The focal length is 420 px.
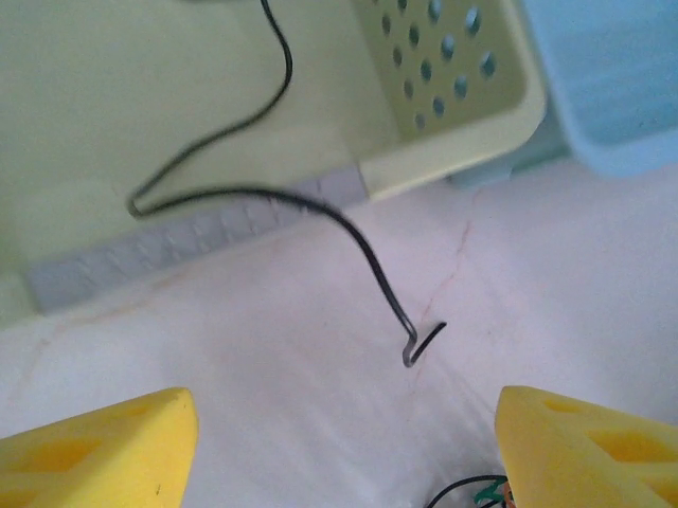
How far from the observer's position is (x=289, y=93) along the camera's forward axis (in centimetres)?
18.7

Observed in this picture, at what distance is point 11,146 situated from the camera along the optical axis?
0.158 meters

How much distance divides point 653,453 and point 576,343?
171 mm

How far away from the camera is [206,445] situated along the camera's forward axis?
0.171 meters

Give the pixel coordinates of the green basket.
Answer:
(457, 127)

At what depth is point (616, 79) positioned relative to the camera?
0.232 metres

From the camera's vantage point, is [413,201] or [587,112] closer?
[413,201]

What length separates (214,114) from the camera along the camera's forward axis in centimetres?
17.8

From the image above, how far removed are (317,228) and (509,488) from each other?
0.155m

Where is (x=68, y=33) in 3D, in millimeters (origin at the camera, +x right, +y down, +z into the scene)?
(-109, -88, 165)

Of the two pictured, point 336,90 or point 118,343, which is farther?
point 336,90

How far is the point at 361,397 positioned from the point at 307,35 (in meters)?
0.167

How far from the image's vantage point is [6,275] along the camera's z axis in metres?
0.088

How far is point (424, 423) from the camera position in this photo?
0.640 feet

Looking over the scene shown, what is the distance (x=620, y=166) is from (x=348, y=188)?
89mm

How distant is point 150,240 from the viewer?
0.095 m

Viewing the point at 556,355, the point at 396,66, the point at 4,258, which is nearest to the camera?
the point at 4,258

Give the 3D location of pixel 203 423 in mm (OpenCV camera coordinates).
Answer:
(-56, 71, 172)
